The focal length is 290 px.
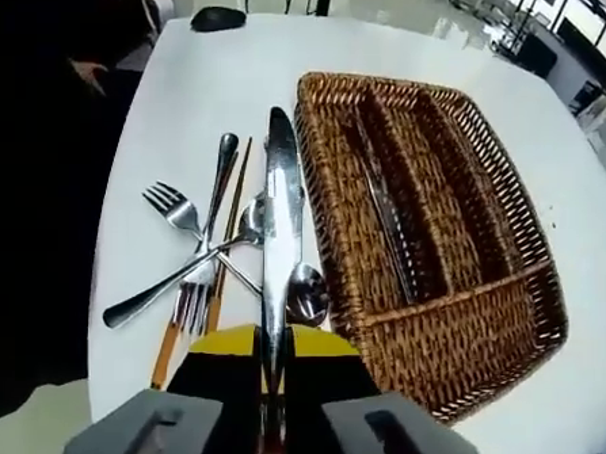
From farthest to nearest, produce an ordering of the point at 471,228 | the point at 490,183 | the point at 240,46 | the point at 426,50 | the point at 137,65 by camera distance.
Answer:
the point at 137,65 > the point at 426,50 > the point at 240,46 > the point at 490,183 > the point at 471,228

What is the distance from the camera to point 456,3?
3312 millimetres

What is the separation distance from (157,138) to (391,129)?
0.249 meters

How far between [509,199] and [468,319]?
0.533 ft

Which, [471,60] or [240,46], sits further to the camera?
[471,60]

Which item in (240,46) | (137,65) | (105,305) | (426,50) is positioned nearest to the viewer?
(105,305)

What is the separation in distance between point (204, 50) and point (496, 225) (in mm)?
455

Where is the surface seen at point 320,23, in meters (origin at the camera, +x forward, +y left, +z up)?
(0.453, -0.046, 0.391)

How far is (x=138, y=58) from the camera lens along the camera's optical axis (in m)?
0.699

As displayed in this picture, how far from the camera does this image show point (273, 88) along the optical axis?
336mm

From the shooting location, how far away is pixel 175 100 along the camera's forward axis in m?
0.303

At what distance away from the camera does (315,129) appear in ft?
0.796

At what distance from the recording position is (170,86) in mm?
315

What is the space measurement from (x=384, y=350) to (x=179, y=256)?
18.7 centimetres

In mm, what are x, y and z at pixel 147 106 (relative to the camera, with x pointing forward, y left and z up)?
(293, 192, 148)

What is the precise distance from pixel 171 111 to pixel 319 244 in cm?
23.2

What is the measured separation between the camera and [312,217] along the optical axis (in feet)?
0.862

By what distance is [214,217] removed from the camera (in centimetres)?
24.5

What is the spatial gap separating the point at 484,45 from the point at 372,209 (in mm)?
4296

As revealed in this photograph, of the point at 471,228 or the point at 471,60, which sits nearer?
the point at 471,228

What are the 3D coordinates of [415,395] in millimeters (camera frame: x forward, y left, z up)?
(200, -99, -144)

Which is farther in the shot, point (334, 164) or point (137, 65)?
point (137, 65)

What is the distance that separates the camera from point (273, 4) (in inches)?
86.23
